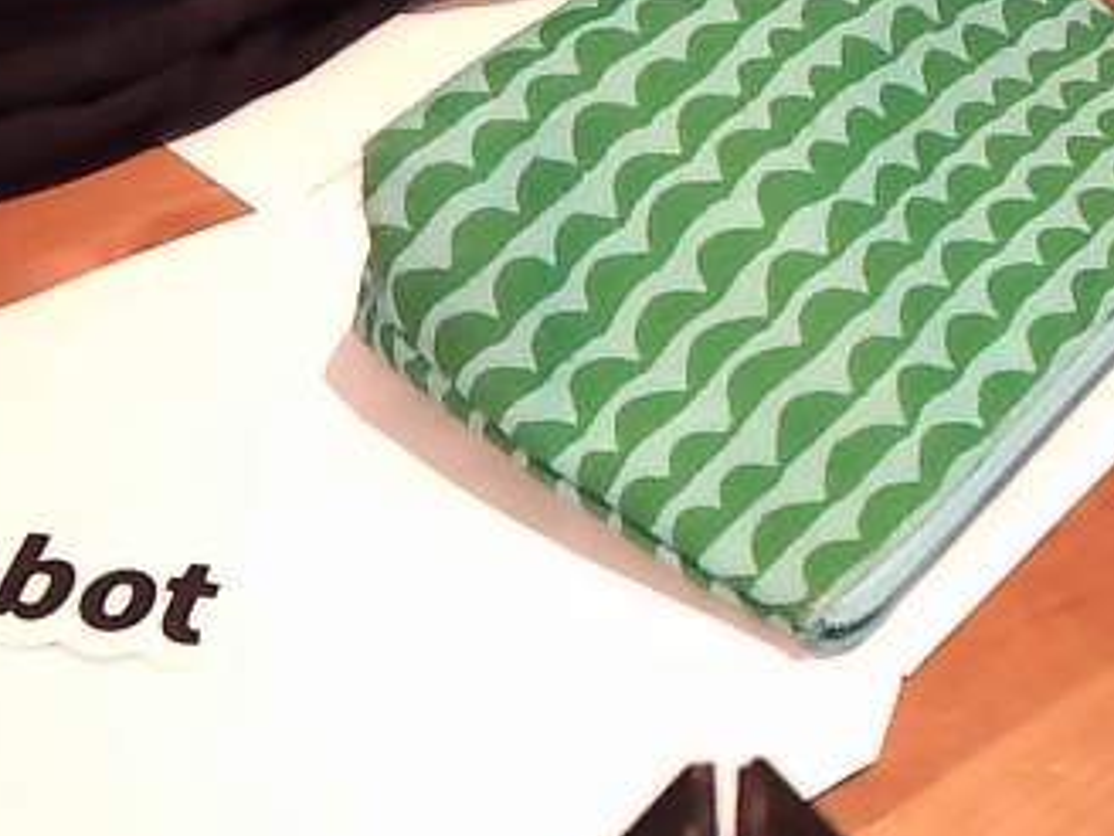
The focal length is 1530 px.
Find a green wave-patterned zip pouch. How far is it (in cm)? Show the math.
Pixel: (823, 202)
Endpoints: (569, 6), (1042, 440)
Size in the image = √((1042 - 569)² + (440 - 6)²) = 642 px
Real size ≈ 14.3 cm
Depth = focal length × real size / size in the image = 1530 × 14.3 / 642 = 34.1 cm
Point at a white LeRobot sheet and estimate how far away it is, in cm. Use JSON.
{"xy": [11, 796], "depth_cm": 28.5}
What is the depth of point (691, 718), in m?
0.302
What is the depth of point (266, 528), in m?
0.327
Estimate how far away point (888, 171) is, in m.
0.350
